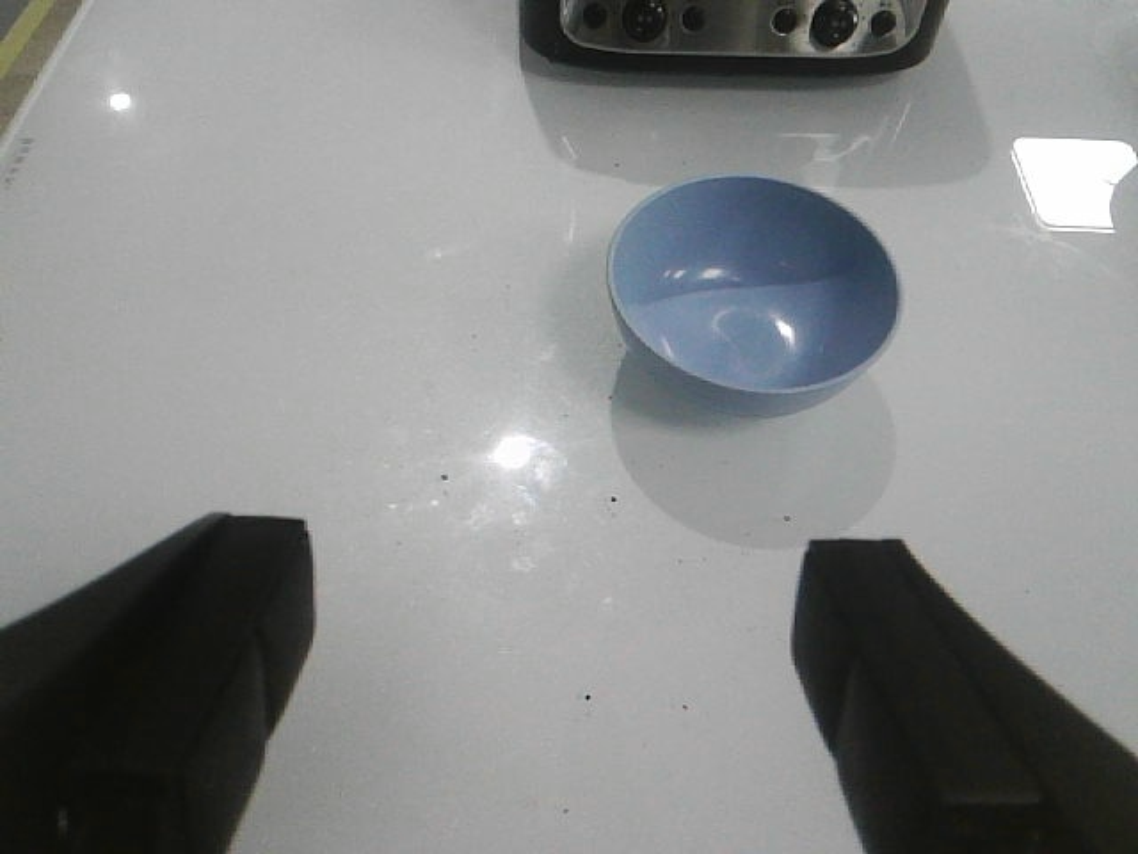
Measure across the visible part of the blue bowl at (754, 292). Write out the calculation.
Physical size ≈ 13.4 cm
Edges: (609, 286), (898, 286)
Size in the image = 898 − 609 = 289 px
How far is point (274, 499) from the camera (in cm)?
39.4
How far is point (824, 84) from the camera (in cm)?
57.9
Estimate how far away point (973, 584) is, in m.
0.377
